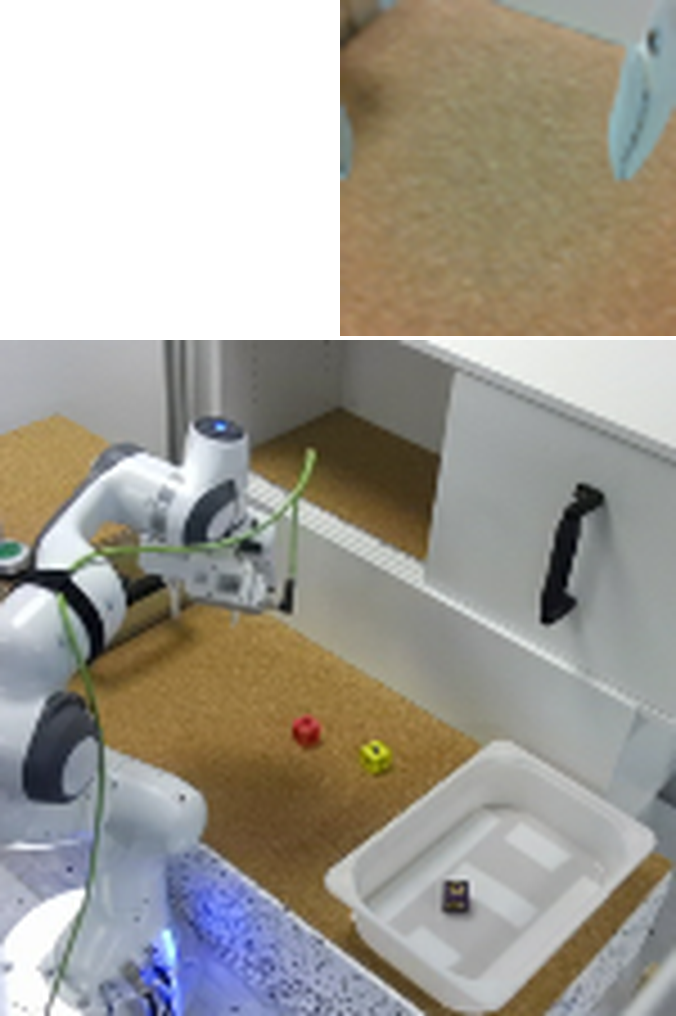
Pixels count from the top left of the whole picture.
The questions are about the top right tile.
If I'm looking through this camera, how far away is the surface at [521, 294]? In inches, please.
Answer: 15.1 in
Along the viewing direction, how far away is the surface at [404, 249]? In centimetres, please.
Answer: 40.6 cm
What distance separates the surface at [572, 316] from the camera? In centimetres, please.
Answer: 37.3 cm
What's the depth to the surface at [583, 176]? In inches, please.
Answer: 17.0 in
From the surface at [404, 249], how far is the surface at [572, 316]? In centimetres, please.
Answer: 12.2 cm
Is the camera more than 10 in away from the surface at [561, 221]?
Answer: yep
